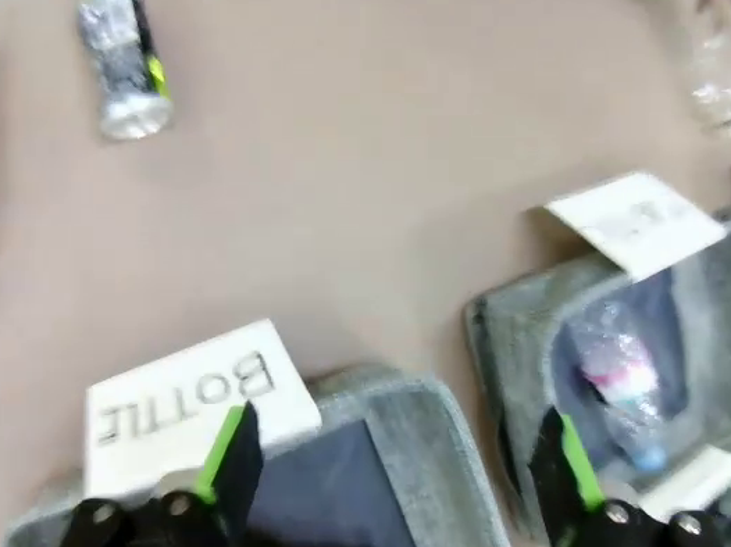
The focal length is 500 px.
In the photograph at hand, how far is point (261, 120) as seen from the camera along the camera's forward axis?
13.75 inches

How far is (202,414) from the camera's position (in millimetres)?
263

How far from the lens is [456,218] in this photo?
392 millimetres

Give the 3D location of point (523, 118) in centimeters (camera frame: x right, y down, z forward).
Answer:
(14.1, -14.0, 42.4)

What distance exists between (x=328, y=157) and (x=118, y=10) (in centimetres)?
18.5

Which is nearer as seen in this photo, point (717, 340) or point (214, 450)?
point (214, 450)

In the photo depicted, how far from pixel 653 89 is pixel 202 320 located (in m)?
0.537

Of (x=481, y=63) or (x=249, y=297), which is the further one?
(x=481, y=63)

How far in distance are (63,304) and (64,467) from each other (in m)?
0.113

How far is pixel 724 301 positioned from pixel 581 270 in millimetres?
208

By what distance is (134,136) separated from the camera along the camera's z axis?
0.310 m

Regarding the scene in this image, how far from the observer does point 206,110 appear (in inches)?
13.26

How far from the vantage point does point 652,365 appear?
1.462ft

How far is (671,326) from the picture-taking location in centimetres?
45.9

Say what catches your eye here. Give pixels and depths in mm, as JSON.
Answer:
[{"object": "table", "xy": [373, 236], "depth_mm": 369}]

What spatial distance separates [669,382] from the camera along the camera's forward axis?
0.456m

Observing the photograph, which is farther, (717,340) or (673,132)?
(673,132)

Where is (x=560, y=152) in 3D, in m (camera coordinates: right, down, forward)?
(0.180, -0.114, 0.434)
